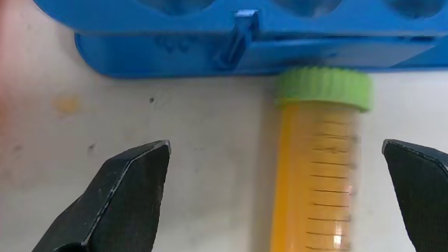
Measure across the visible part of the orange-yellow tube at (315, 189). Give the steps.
True size ≈ 3.0 cm
Edges: (276, 187), (353, 191)
Apparent size = √((353 − 276)² + (191 − 187)²) = 77 px
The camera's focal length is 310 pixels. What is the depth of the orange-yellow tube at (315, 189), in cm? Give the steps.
Distance = focal length × true size ÷ apparent size = 310 × 3.0 ÷ 77 = 12.1 cm
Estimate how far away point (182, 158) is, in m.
0.120
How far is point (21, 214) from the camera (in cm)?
10.6
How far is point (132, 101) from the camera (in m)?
0.118
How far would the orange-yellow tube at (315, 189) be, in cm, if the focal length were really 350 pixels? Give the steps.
Distance = focal length × true size ÷ apparent size = 350 × 3.0 ÷ 77 = 13.6 cm
